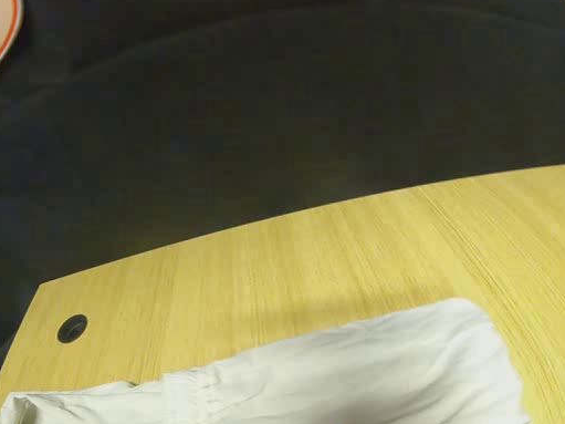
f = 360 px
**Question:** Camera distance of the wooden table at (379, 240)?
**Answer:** 448 millimeters

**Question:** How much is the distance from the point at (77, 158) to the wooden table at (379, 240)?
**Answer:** 405 millimeters

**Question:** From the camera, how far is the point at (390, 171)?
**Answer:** 502 millimeters

